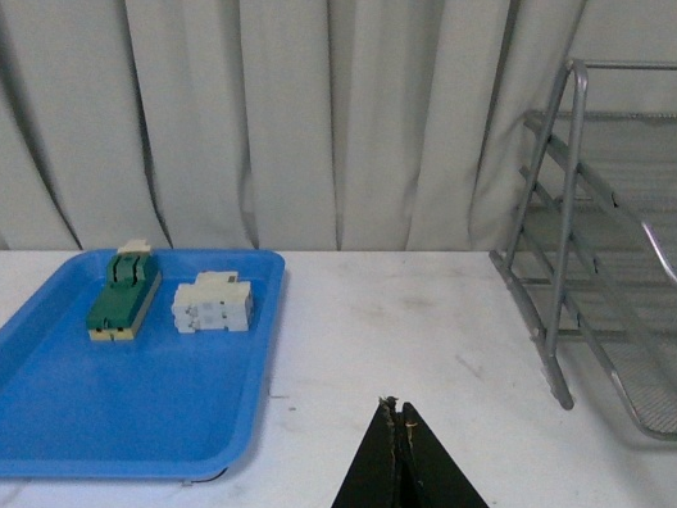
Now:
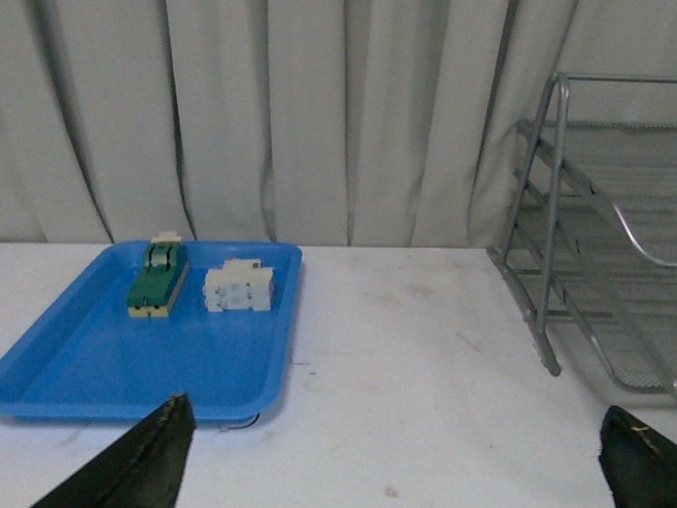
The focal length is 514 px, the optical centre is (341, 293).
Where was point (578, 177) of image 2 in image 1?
[597, 185]
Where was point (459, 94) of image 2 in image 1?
[459, 83]
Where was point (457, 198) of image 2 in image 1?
[456, 198]
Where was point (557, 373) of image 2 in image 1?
[569, 407]
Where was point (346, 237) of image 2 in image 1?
[335, 242]
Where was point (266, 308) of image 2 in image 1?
[242, 328]
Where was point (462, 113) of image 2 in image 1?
[462, 105]
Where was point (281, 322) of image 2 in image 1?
[257, 349]
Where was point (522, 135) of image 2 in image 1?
[530, 129]
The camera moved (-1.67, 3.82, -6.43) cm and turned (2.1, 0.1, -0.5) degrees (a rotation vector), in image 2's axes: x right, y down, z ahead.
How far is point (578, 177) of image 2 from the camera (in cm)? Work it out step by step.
Same point in image 1: (597, 185)
Lens distortion: small
With the camera's turn undone = (597, 185) rotated by (-2.1, -0.1, 0.5) degrees = (595, 207)
Disparity in y = 207 − 177 = 30 px
Pixels from centre = 207 − 293 = -86 px
Depth = (focal length × move down − pixels from centre × move ahead) / disparity = (514 × 3.82 − (-86) × (-6.43)) / 30 = (1963.48 − 552.98) / 30 = 1410.5 / 30 = 47.0 cm
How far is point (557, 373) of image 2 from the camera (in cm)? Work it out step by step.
Same point in image 1: (569, 407)
Lens distortion: small
With the camera's turn undone = (569, 407) rotated by (-2.1, -0.1, 0.5) degrees = (569, 429)
Disparity in y = 429 − 373 = 56 px
Pixels from centre = 429 − 293 = 136 px
Depth = (focal length × move down − pixels from centre × move ahead) / disparity = (514 × 3.82 − 136 × (-6.43)) / 56 = (1963.48 − (-874.48)) / 56 = 2837.96 / 56 = 50.7 cm
